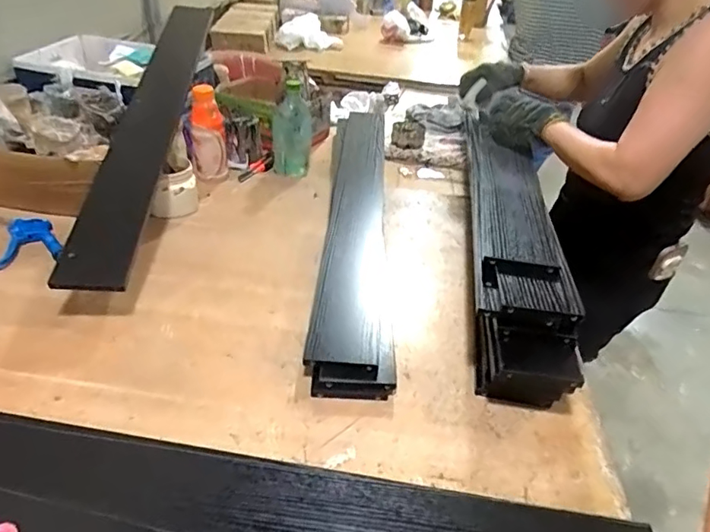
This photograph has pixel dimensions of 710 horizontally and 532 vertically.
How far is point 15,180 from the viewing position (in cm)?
90.5

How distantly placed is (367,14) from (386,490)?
206.4cm

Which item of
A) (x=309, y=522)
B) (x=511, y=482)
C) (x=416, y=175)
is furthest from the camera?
(x=416, y=175)

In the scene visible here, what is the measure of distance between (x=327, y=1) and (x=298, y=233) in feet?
4.812

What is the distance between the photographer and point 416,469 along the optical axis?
1.870 feet

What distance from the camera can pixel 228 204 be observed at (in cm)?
102.7

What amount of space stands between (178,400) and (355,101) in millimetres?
1219

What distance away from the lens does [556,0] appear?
74.31 inches

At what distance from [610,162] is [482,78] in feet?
1.244

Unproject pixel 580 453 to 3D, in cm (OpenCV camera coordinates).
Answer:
(26.3, 21.8, 59.6)

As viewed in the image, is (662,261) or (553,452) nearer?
(553,452)

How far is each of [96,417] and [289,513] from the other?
0.877ft

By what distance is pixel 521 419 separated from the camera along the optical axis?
635 mm

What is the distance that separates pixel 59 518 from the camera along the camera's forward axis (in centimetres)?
36.2

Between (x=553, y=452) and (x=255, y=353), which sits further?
(x=255, y=353)

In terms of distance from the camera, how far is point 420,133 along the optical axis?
126.2cm

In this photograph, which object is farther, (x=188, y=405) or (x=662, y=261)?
(x=662, y=261)

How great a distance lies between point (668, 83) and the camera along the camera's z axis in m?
0.768

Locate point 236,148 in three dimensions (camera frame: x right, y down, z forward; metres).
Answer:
(-0.257, -0.253, 1.105)

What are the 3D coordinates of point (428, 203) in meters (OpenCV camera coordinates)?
(0.153, -0.131, 1.071)

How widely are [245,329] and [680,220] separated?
826 millimetres

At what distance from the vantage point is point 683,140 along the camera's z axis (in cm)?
77.2

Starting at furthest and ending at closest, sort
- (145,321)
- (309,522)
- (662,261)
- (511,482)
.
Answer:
(662,261), (145,321), (511,482), (309,522)
